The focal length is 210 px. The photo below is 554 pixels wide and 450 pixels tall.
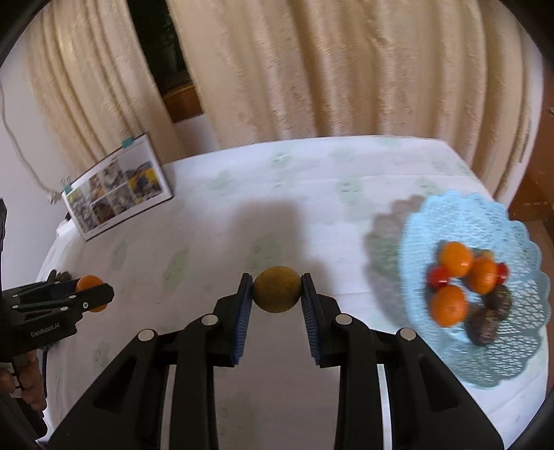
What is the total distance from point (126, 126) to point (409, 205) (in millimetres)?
784

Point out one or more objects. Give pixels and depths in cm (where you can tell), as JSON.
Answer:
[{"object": "brownish-green fruit", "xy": [276, 289], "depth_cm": 11.0}, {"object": "blue basket", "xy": [519, 346]}]

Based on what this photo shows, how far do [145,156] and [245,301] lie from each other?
37.6 cm

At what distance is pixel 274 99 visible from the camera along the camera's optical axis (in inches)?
18.33

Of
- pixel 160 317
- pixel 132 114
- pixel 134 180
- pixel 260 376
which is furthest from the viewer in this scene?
pixel 132 114

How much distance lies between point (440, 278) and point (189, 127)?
80.5 cm

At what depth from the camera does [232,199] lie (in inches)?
13.21

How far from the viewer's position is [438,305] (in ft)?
0.448

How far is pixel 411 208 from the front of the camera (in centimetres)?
24.6

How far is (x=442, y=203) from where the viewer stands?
0.593ft

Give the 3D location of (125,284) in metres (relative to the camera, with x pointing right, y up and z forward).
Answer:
(-0.232, -0.089, 0.262)

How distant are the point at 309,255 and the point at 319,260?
0.014 metres

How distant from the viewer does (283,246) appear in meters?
0.254

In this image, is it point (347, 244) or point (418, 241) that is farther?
point (347, 244)

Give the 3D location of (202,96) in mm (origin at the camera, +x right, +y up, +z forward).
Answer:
(-193, 346, 465)

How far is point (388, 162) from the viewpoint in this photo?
322 millimetres

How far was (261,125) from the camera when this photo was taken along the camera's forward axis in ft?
1.946

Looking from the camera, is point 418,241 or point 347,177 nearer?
point 418,241
